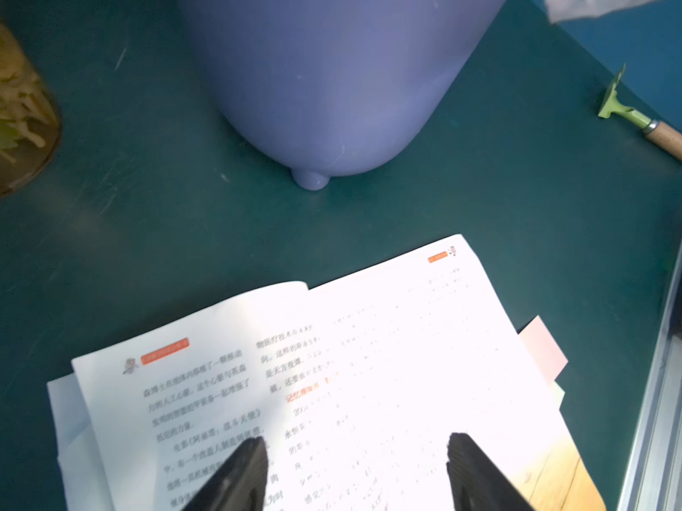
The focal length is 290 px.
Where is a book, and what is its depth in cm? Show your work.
Pixel: (351, 369)
Edge pixels: (82, 472), (526, 351)
Span in pixels = √((526 − 82)² + (472 − 351)²) = 460 px
Actual span ≈ 32.5 cm
Depth = focal length × actual span / span in pixels = 290 × 32.5 / 460 = 20.5 cm
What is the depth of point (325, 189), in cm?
25.3
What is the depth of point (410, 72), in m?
0.146
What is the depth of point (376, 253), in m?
0.247
